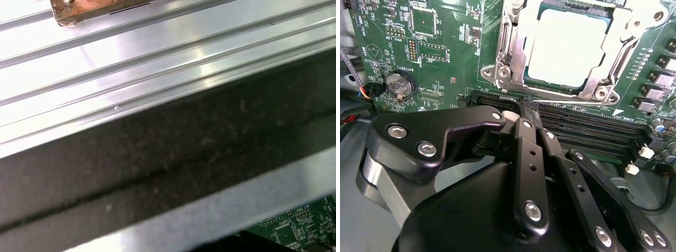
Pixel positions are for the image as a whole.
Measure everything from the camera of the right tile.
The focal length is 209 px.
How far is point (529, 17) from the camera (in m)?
0.120
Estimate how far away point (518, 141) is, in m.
0.101
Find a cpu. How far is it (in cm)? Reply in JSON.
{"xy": [566, 47], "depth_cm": 12.7}
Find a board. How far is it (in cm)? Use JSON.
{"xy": [445, 68], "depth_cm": 15.3}
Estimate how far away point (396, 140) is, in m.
0.072
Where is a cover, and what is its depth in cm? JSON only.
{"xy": [519, 59], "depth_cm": 13.5}
